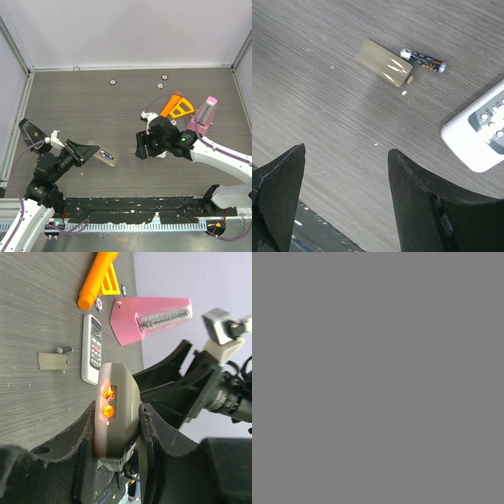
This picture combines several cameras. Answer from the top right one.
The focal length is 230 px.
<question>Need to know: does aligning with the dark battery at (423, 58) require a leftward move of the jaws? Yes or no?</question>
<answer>no</answer>
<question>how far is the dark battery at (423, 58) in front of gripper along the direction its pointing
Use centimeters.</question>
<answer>approximately 9.5 cm</answer>
